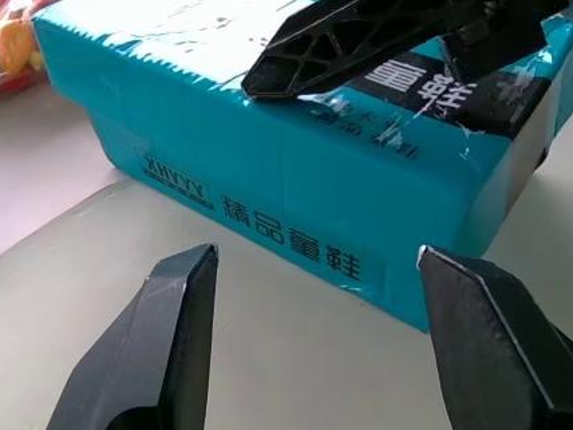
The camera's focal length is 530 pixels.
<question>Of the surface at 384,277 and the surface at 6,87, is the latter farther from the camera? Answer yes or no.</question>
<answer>Yes.</answer>
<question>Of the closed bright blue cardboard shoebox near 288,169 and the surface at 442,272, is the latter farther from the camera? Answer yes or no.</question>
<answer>No.</answer>
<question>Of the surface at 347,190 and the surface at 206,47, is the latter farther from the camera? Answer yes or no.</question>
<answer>Yes.</answer>
